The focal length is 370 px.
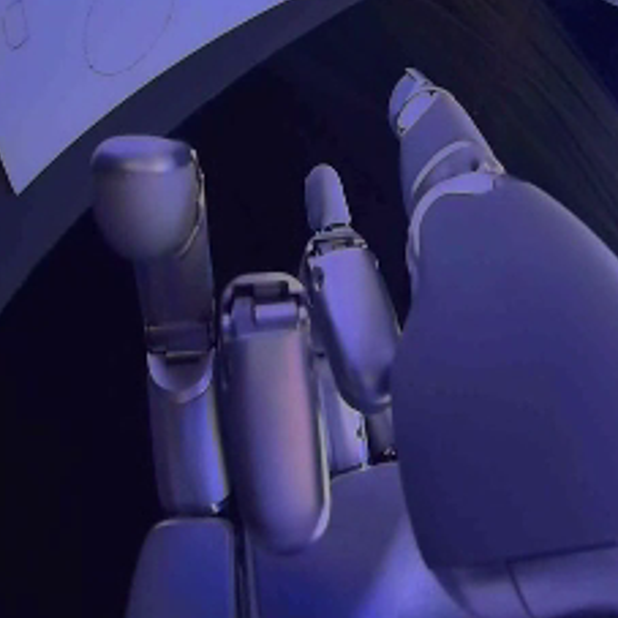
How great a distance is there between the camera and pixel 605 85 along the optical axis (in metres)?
1.600

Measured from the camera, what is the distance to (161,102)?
0.276 meters

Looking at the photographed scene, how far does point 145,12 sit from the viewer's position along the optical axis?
0.185 meters

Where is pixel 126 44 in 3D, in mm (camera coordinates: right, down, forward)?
(-118, -117, 192)

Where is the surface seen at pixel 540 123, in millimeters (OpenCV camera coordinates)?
(892, -587, 1163)

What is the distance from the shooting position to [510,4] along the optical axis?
57.12 inches

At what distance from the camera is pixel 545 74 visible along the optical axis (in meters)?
1.326

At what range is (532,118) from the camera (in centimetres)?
115.1

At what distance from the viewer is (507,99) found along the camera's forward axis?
3.701 feet

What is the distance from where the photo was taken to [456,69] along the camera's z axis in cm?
105.0

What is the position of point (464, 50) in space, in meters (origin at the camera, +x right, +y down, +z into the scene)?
(0.532, -0.764, 1.115)

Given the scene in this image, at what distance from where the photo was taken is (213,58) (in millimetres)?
294
